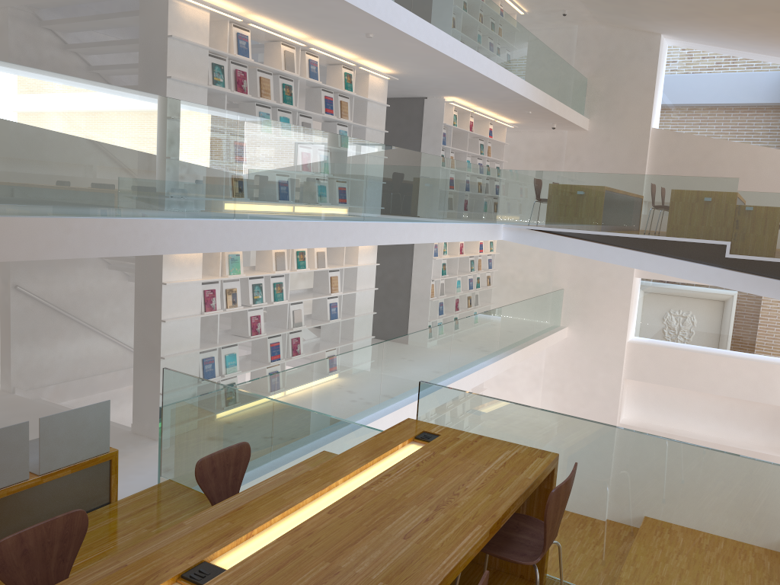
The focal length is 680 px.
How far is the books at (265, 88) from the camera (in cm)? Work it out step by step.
Opposite edges: (264, 77), (265, 98)
Physical size ≈ 21.5 cm
Size in pixels = √((265 - 264)² + (98 - 77)²) = 21 px
Distance from the camera = focal length · physical size / size in pixels = 680 · 21.5 / 21 = 696.2 cm
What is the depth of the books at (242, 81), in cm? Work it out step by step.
Opposite edges: (240, 69), (241, 93)
Physical size ≈ 22.0 cm
Size in pixels = √((241 - 240)² + (93 - 69)²) = 24 px
Distance from the camera = focal length · physical size / size in pixels = 680 · 22.0 / 24 = 623.3 cm
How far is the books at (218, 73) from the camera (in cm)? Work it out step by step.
Opposite edges: (217, 63), (218, 86)
Physical size ≈ 20.5 cm
Size in pixels = √((218 - 217)² + (86 - 63)²) = 23 px
Distance from the camera = focal length · physical size / size in pixels = 680 · 20.5 / 23 = 606.1 cm
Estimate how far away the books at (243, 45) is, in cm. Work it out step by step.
Opposite edges: (242, 33), (243, 56)
Physical size ≈ 21.4 cm
Size in pixels = √((243 - 242)² + (56 - 33)²) = 23 px
Distance from the camera = focal length · physical size / size in pixels = 680 · 21.4 / 23 = 632.7 cm
